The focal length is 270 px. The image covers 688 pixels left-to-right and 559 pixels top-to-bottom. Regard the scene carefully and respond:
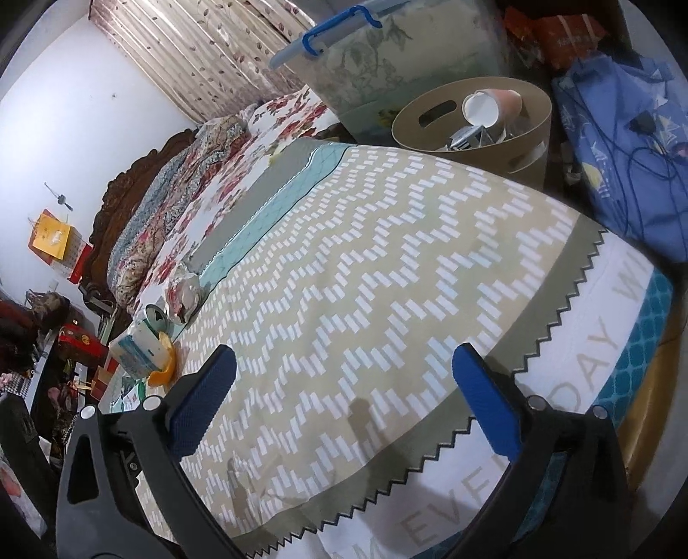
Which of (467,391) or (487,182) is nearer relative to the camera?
(467,391)

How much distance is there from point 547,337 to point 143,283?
1.56m

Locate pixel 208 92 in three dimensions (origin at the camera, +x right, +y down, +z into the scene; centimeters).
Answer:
(-102.6, -139.4, 144.8)

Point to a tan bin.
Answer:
[473, 125]

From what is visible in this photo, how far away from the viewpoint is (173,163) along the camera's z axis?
1.69 meters

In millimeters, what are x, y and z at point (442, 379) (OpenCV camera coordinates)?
(51, 53, 122)

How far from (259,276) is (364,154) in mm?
182

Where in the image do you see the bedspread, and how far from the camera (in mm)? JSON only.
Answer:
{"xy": [387, 280], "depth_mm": 176}

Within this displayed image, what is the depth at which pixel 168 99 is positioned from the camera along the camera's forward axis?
1.65 m

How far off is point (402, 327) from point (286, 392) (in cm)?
9.1

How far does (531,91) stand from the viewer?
0.709 ft

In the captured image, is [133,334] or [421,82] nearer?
[133,334]

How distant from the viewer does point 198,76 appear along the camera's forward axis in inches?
51.22

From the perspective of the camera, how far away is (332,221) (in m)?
0.25

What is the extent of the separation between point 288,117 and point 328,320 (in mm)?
1144

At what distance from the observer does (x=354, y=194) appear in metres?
0.26

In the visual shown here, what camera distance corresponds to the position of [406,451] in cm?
10.9

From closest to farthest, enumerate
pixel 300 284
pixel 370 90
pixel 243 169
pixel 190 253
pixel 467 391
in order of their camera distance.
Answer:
1. pixel 467 391
2. pixel 300 284
3. pixel 370 90
4. pixel 190 253
5. pixel 243 169

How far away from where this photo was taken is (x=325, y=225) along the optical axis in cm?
25.5
